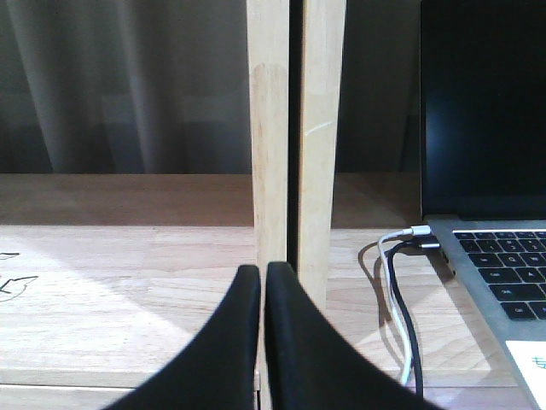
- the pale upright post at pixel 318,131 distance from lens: 8.1 inches
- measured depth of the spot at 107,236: 16.7 inches
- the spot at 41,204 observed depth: 19.0 inches
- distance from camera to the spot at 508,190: 16.5 inches
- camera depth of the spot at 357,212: 18.1 inches
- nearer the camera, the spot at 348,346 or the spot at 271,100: the spot at 348,346
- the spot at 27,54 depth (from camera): 21.6 inches
